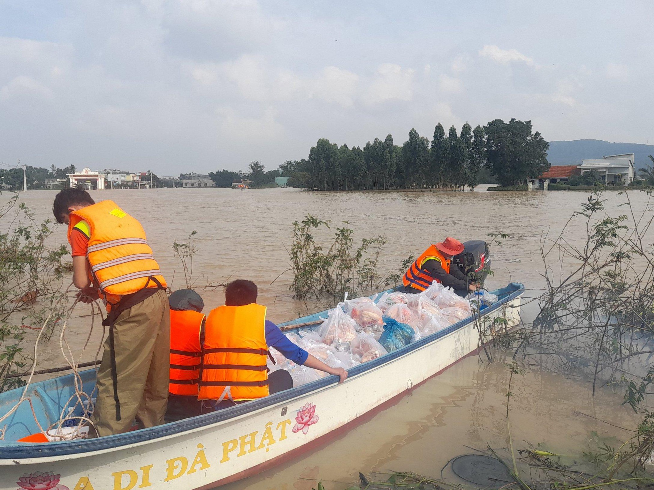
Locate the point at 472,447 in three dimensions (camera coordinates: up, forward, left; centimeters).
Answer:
(-165, 382, -119)

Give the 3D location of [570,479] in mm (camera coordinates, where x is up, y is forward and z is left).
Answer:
(-1657, 3305, -1720)

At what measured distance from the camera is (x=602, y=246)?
4.91 m

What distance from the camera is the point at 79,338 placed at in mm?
6129

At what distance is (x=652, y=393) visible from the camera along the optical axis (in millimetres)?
3986

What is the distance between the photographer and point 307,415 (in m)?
3.55

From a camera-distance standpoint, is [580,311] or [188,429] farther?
[580,311]

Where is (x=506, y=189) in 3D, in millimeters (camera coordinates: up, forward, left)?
(6071, 51562, -19831)

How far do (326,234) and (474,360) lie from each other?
11.3 metres

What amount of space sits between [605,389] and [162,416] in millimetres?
4290

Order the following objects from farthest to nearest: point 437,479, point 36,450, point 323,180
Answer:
point 323,180
point 437,479
point 36,450

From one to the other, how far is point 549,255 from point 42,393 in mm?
11392

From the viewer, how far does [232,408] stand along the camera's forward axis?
294 cm

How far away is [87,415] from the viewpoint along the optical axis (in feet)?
10.8

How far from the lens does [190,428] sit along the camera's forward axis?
2.82 m

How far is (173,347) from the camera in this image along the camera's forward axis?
332cm

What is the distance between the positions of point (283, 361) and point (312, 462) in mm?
911

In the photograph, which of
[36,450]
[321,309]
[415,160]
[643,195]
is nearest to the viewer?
[36,450]

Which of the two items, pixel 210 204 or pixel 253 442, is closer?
pixel 253 442

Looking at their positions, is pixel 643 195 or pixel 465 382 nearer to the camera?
pixel 465 382

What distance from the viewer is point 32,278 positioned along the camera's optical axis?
7.29 metres

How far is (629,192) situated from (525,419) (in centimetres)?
4696

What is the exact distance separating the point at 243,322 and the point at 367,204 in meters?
29.8
